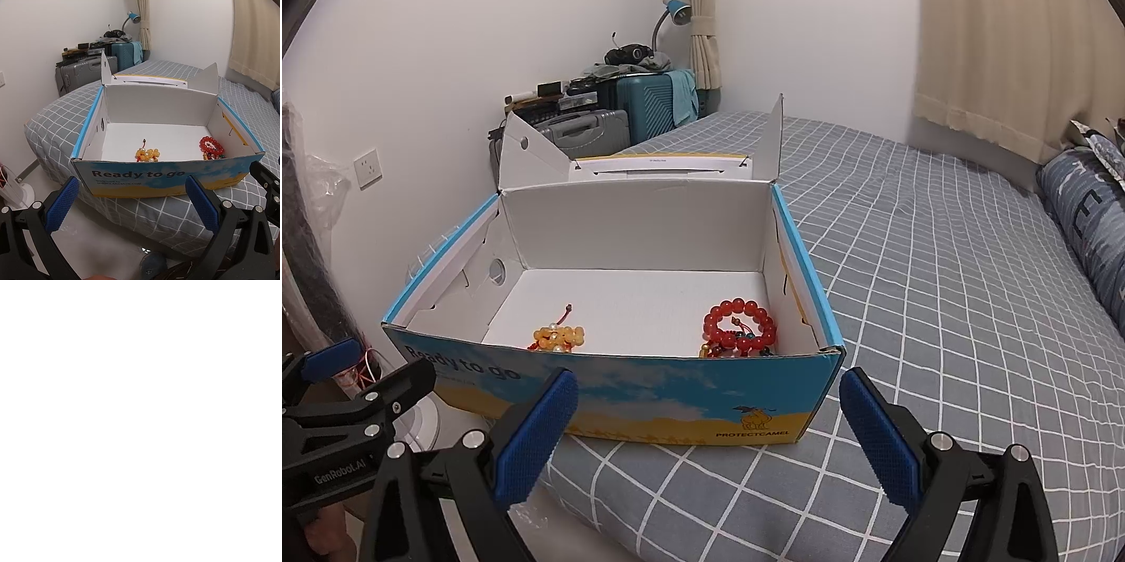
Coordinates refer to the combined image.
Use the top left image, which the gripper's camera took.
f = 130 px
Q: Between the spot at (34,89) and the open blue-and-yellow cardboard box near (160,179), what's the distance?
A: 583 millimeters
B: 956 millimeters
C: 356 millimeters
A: B
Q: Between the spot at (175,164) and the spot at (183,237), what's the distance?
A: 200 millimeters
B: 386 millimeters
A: A
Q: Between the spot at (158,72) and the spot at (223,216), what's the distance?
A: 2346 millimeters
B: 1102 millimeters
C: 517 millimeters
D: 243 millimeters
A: B
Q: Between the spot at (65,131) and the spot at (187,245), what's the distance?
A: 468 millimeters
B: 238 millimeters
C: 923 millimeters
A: A
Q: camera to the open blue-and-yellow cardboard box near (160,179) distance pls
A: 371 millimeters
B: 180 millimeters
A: B
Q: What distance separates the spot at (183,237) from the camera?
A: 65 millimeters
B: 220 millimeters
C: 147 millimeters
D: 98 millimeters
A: B
